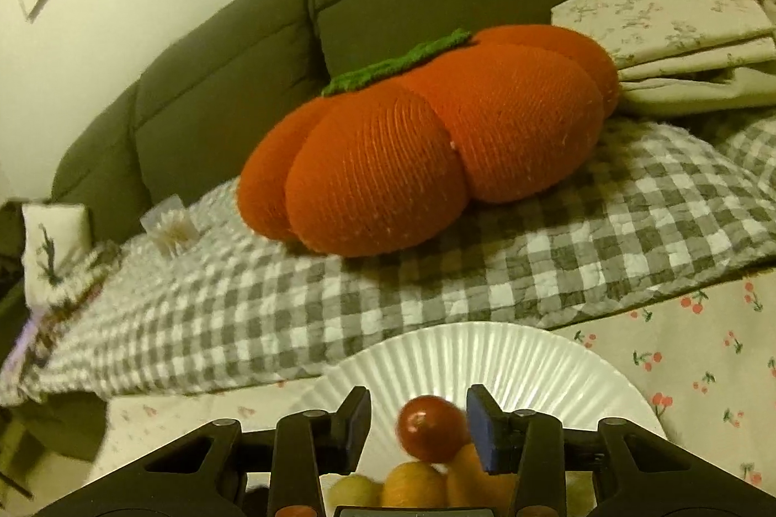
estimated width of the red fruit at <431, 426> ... 0.04m
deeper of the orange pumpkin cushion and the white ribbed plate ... the orange pumpkin cushion
